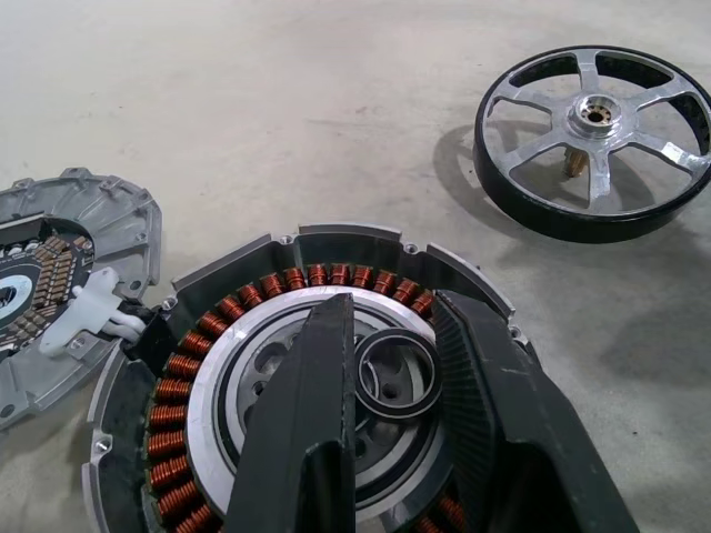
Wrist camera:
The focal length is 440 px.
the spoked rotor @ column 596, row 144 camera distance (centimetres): 14.6
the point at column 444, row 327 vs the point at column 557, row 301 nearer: point at column 444, row 327
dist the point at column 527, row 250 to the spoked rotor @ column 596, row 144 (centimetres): 4.2
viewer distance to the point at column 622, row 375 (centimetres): 12.5
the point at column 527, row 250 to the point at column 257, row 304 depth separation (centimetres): 4.3
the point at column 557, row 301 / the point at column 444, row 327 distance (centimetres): 6.9
